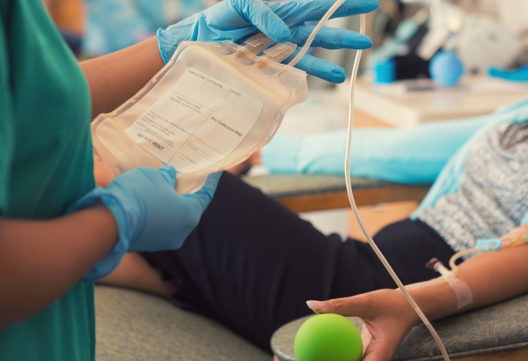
**Question:** gripper aperture needed for the clear plastic blood bag near x=202, y=110?
**Answer:** 11.7 centimeters

**Question:** How long is the clear plastic blood bag near x=202, y=110 from one end to the other?
**Answer:** 20.1 centimeters

**Question:** I'm curious how wide the white label on blood bag near x=195, y=122 is.
**Answer:** 8.5 centimeters

**Question:** the blue ball in background near x=446, y=68 how wide
**Answer:** 7.8 centimeters

**Question:** Okay, and how long is the white label on blood bag near x=195, y=122?
**Answer:** 12.1 centimeters

**Question:** Depth check: which is nearer the camera, the white label on blood bag near x=195, y=122 or the blue nitrile glove near x=148, y=213?
**Answer:** The blue nitrile glove

